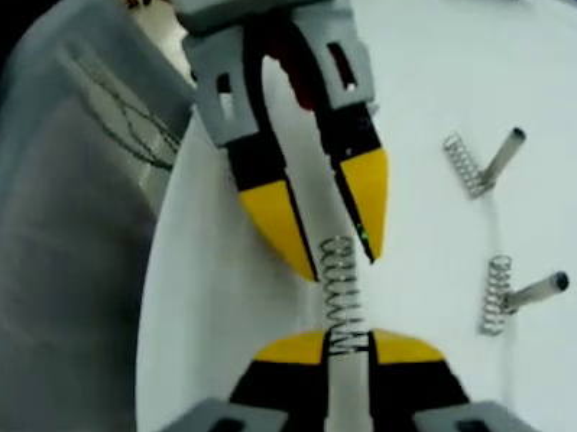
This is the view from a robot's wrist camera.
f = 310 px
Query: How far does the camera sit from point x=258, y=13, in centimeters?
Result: 12.1
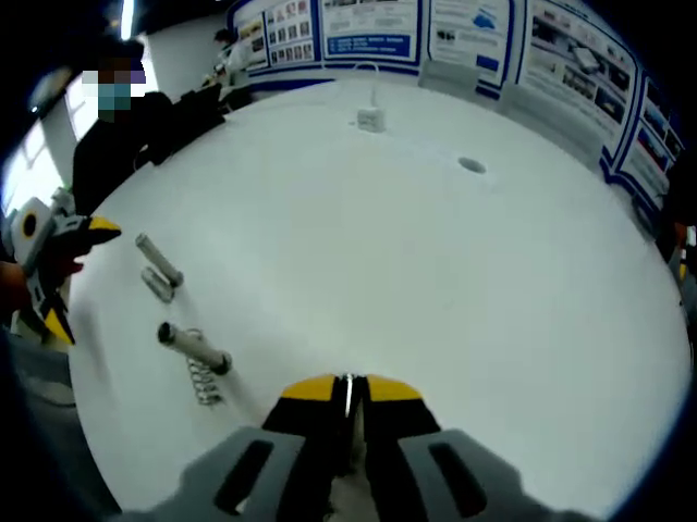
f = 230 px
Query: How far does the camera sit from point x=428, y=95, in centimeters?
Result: 56.2
